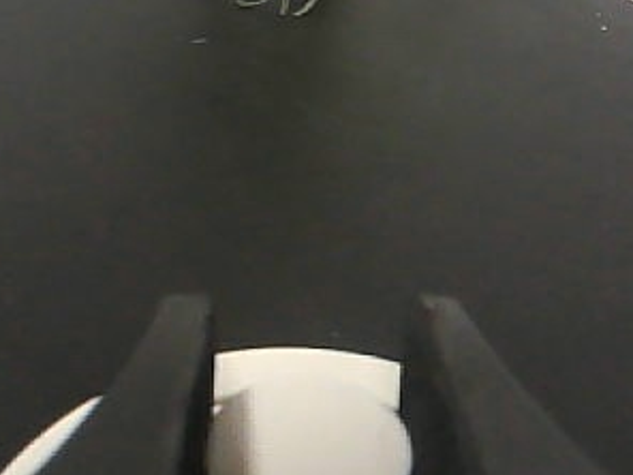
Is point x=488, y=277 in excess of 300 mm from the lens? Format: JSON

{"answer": true}

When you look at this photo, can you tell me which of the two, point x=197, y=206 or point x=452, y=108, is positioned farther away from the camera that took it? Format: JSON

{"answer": "point x=452, y=108"}

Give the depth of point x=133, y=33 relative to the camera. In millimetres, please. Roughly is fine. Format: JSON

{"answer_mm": 896}

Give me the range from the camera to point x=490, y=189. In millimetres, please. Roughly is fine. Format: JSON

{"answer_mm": 725}

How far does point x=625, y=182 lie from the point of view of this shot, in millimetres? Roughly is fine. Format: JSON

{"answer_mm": 752}

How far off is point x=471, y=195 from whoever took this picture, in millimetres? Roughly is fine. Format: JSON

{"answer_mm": 717}

